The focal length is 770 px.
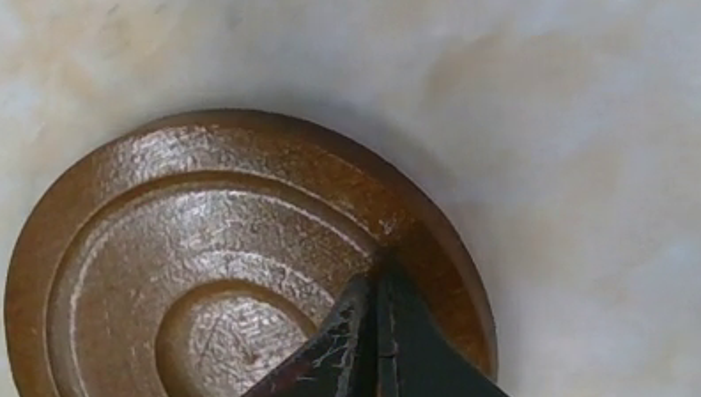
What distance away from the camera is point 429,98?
14.7 centimetres

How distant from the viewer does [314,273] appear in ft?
0.507

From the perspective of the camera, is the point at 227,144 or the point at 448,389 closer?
the point at 448,389

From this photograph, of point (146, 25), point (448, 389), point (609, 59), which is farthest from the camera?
point (146, 25)

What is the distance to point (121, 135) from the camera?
0.167 metres

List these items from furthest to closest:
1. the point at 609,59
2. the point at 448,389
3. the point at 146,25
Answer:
the point at 146,25
the point at 609,59
the point at 448,389

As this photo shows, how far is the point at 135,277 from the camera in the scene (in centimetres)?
16.6

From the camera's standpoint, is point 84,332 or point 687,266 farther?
point 84,332

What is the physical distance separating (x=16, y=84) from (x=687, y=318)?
14.9 centimetres

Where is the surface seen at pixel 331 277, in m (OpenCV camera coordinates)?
(-0.003, 0.016, 0.154)

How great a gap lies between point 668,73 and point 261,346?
9.7cm

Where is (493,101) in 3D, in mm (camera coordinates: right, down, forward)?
(27, -18, 144)

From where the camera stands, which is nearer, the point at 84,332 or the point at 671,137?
the point at 671,137

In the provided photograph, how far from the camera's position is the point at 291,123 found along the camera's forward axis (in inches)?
6.06

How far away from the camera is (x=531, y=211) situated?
0.489 feet

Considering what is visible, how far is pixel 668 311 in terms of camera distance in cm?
14.8

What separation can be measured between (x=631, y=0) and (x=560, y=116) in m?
0.024

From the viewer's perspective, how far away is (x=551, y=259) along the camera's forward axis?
151 millimetres

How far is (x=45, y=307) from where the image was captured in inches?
6.88

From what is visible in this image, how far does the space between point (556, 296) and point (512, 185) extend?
25 millimetres

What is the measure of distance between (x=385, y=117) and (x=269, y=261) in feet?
0.121

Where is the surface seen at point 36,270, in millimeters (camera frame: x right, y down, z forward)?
(-69, 16, 173)
